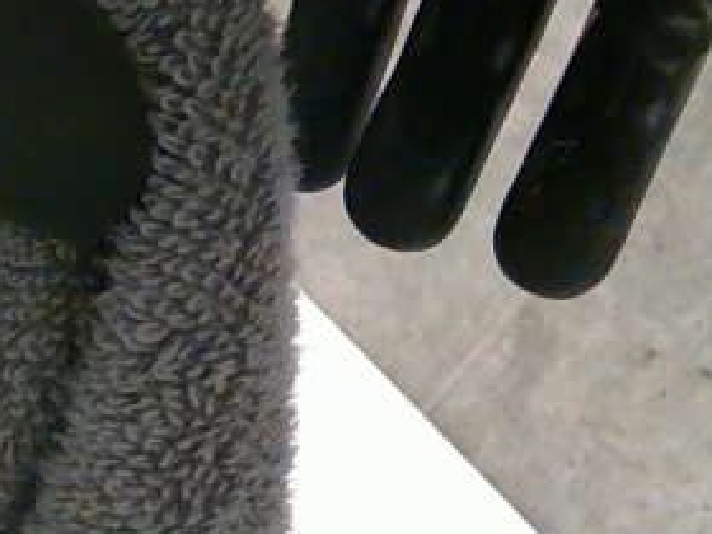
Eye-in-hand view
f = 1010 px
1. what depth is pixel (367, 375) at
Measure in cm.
79.5cm
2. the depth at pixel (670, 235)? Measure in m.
0.701m
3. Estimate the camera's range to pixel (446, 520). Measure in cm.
69.2cm
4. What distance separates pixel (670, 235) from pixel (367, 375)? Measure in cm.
24.7cm
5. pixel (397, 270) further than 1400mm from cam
no
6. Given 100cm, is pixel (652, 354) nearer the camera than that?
yes
